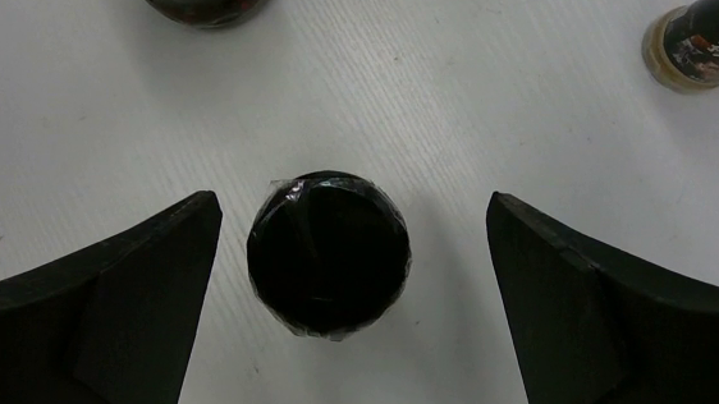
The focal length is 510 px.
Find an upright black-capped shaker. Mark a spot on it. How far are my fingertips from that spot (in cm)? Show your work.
Where the fingertips would meet: pixel (350, 203), depth ≈ 14.9 cm
Upright black-capped shaker: pixel (330, 253), depth ≈ 12.0 cm
Ahead = object depth − fingertip depth = 12.0 − 14.9 = -2.9 cm
Right of the fingertips ≈ -0.5 cm
Down from the fingertips ≈ 0.8 cm
Distance = √(ahead² + right² + down²) = √((-2.9)² + (-0.5)² + 0.8²) = 3.0 cm
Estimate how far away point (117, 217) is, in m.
0.23
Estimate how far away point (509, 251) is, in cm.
12.7
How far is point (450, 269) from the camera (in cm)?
22.4
